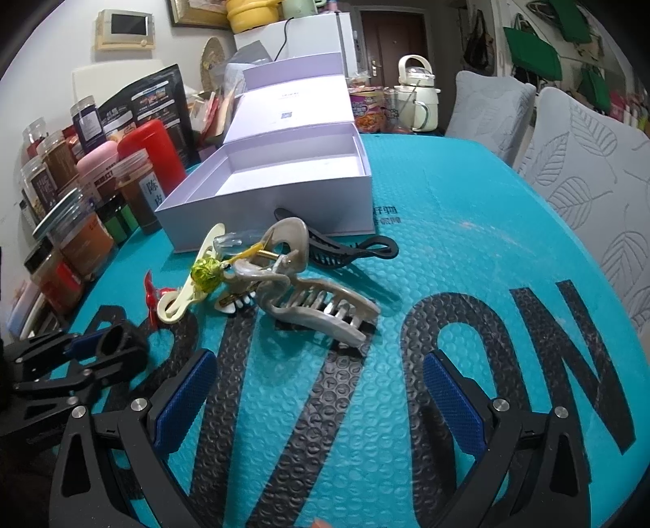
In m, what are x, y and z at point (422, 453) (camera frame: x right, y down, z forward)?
(0.054, 0.092, 0.099)

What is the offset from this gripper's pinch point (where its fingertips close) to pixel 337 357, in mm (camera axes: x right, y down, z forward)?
(10, 13, 19)

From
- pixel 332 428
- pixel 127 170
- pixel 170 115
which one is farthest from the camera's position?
pixel 170 115

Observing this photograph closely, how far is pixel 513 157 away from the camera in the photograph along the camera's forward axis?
1.521ft

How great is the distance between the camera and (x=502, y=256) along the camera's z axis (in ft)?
0.60

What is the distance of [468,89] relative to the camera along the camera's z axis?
1.916ft

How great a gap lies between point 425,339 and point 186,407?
5.43 inches

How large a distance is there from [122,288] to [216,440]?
22.3 centimetres

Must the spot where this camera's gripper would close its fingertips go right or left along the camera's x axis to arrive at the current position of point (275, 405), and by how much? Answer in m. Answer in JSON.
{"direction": "left", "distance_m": 0.027}

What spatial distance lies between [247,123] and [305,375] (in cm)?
42.3

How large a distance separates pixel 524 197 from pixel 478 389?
30.5 cm

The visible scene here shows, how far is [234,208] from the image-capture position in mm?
212

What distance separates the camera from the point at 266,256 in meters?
0.14

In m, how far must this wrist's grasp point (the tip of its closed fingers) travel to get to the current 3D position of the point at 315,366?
0.02

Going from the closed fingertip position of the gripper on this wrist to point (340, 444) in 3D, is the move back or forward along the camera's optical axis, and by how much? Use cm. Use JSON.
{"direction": "back", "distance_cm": 1.9}

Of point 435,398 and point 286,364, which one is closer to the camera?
point 435,398

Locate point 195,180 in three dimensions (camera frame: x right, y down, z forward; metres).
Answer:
(-0.167, -0.130, 0.289)

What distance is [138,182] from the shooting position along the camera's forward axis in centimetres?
25.3

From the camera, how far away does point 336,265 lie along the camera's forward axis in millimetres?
191

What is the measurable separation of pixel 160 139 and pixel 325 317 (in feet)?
1.40

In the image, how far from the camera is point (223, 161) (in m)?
0.36

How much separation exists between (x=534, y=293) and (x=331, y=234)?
0.19 m

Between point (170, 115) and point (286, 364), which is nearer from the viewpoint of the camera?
point (286, 364)

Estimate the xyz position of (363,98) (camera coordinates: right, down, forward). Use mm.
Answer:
(93, -380, 426)

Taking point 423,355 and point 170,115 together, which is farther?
point 170,115

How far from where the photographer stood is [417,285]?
177 mm

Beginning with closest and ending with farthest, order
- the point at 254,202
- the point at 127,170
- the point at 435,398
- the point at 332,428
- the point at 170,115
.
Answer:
1. the point at 435,398
2. the point at 332,428
3. the point at 254,202
4. the point at 127,170
5. the point at 170,115
